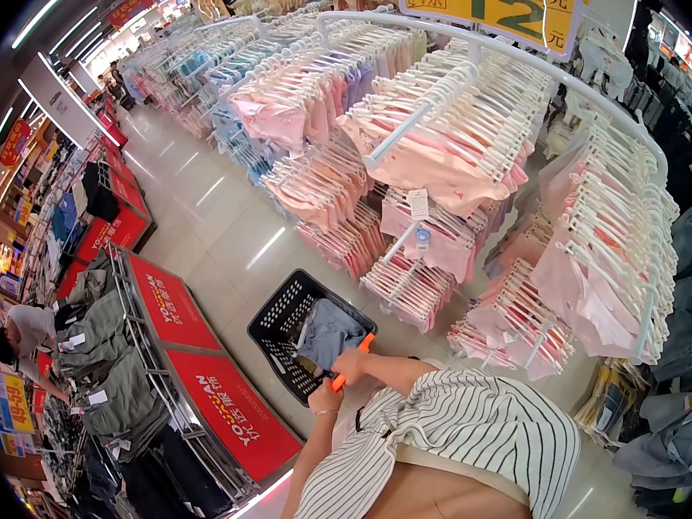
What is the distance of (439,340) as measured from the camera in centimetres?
139.9

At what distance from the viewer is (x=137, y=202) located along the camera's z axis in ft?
6.726

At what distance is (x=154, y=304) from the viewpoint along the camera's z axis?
1.109 metres

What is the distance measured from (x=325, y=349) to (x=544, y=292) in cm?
96.4

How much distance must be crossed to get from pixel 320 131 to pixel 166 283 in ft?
4.881

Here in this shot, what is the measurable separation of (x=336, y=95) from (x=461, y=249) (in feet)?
1.583

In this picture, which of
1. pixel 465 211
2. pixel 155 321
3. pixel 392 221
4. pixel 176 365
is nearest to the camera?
pixel 465 211

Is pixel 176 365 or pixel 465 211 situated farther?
pixel 176 365

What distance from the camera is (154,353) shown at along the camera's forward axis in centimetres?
86.4

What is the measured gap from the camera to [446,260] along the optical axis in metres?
0.751

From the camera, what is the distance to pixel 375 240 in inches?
45.27

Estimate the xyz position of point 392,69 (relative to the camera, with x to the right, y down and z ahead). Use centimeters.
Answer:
(11.6, -50.0, 55.7)

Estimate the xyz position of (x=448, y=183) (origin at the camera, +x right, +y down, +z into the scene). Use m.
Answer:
(0.169, -0.126, 0.404)

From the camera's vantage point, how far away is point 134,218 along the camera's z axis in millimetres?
1888

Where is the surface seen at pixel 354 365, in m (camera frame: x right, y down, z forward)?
(0.019, 0.241, 0.572)

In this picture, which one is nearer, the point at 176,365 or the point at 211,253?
the point at 176,365

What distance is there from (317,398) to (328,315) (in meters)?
0.642

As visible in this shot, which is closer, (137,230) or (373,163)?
(373,163)

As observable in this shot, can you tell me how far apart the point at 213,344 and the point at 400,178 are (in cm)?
139.8

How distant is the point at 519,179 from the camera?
327mm

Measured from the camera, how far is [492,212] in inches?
26.27

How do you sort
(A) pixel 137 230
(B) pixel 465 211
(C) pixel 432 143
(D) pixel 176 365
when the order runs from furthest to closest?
(A) pixel 137 230
(D) pixel 176 365
(B) pixel 465 211
(C) pixel 432 143

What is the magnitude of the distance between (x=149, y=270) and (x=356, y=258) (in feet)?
4.387
